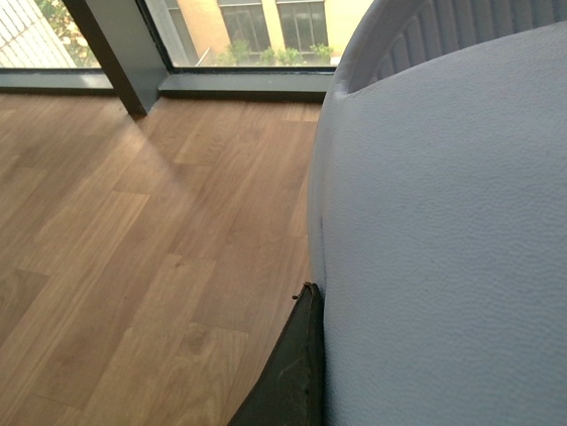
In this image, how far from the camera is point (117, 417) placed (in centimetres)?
66.0

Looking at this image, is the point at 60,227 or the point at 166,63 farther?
the point at 166,63

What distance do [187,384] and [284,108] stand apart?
0.76 m

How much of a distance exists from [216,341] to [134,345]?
159 millimetres

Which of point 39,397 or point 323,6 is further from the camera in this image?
point 323,6

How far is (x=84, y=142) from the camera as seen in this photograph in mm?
1215

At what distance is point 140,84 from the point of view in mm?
1163

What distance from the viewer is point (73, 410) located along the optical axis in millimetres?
686

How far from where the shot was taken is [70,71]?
1434 millimetres

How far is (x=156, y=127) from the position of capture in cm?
118.9

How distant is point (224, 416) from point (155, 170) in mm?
659

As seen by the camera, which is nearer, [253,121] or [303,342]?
[303,342]

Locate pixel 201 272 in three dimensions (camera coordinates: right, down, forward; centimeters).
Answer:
(-16.6, 11.9, 81.4)

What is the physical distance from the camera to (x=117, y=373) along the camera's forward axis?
0.71 metres

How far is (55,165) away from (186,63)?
49.3cm

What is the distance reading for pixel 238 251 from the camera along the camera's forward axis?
0.83 m

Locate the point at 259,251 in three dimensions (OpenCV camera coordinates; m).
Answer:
(-0.048, 0.079, 0.819)
